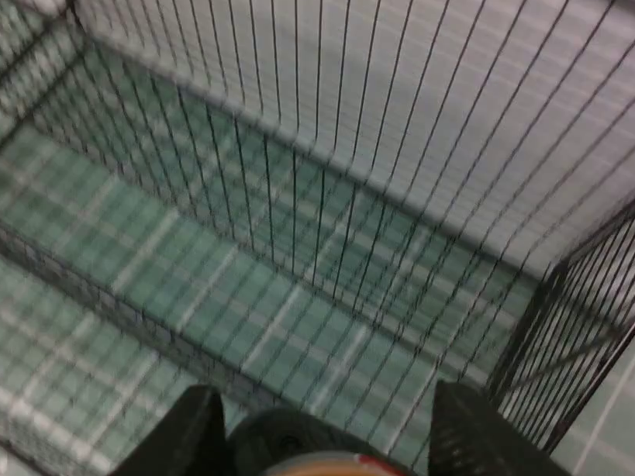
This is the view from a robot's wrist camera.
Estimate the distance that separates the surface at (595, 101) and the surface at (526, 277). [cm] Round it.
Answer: I get 17 cm.
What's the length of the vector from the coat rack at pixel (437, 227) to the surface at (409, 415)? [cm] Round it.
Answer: I don't see a coat rack.
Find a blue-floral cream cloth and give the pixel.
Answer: I can't answer that: there isn't a blue-floral cream cloth in the photo.
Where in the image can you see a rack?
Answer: (296, 118)
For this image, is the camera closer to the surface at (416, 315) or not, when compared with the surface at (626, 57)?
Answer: No
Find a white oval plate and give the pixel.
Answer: I can't answer that: there isn't a white oval plate in the photo.
